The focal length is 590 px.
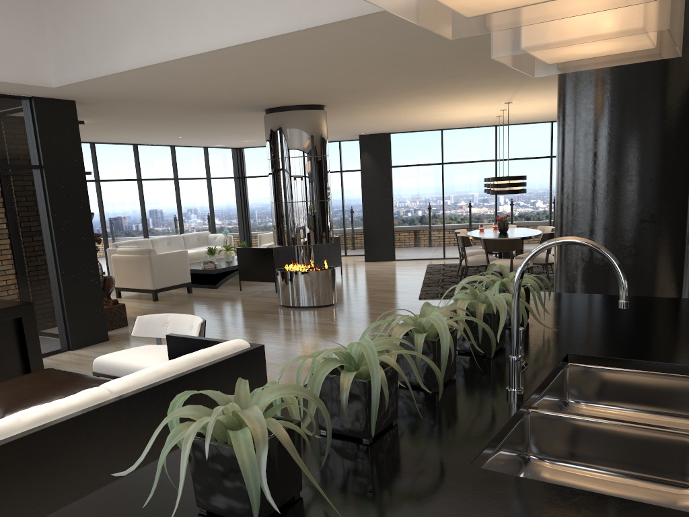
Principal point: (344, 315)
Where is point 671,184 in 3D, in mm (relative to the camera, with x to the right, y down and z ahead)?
(2011, -802, 3648)

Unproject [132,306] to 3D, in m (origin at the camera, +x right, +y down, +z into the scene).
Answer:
(-3.32, -0.14, 9.32)

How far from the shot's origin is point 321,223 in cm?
817

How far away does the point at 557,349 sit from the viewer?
1.98 m

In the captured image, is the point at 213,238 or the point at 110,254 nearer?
the point at 110,254

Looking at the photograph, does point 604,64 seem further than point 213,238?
No

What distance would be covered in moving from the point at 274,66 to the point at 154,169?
7.95m

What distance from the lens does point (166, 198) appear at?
12810mm

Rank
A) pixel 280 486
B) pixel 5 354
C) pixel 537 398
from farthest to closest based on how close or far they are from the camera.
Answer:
pixel 5 354, pixel 537 398, pixel 280 486

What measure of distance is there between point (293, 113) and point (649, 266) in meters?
5.42

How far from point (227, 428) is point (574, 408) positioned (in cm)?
130

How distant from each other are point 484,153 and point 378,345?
1186cm

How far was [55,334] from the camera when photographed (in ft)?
21.8

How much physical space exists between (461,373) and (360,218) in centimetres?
1283

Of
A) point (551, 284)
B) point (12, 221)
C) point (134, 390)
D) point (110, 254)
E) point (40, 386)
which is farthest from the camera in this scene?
point (110, 254)

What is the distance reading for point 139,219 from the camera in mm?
12264

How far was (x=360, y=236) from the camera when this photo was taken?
1446 cm

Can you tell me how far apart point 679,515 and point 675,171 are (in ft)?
10.7

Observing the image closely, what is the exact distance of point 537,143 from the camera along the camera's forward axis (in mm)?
12181

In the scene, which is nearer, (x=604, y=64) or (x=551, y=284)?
(x=604, y=64)

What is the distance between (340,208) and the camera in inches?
567

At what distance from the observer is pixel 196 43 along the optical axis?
471 centimetres

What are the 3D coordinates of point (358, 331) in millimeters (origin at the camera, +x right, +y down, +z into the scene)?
(160, 187, 6902)
